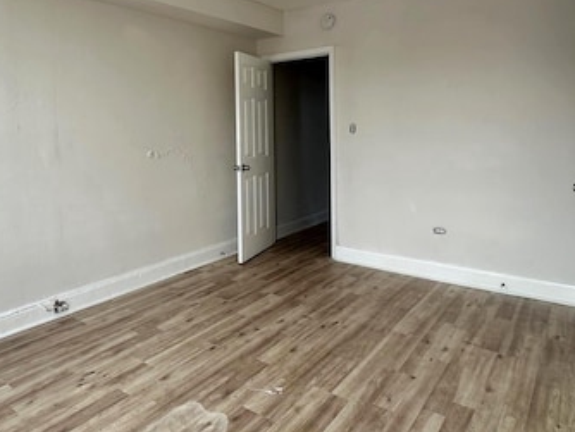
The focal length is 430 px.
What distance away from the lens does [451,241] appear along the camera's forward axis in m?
4.07

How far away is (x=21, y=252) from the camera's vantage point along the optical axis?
280 centimetres

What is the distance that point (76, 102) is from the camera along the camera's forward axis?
296 centimetres

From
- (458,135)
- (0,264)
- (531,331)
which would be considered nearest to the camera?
(0,264)

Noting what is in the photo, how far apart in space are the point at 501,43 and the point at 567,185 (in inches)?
45.9

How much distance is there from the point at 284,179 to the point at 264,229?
840 mm

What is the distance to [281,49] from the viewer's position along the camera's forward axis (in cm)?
457

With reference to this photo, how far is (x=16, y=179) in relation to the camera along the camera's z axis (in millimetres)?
2692

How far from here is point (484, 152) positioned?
3.80 meters

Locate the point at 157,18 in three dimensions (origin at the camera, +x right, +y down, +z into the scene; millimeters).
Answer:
(-1151, -1747, 3467)

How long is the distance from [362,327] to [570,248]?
171 centimetres

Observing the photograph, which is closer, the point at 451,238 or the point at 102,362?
the point at 102,362

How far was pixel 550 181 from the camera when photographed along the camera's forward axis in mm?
3609

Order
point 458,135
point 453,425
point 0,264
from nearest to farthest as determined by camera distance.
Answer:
point 453,425 < point 0,264 < point 458,135

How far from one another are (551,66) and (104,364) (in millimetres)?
3704

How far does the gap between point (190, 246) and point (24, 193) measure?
5.63ft

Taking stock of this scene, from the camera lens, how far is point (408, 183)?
4.17m

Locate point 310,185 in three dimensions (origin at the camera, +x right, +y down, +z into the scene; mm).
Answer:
(259, -470, 5982)

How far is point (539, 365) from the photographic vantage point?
2844 mm

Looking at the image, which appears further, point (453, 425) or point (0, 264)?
point (0, 264)

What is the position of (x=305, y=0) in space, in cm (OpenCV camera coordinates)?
(17, -215, 409)

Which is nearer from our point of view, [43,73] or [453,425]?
[453,425]

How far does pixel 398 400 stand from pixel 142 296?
2.06 metres
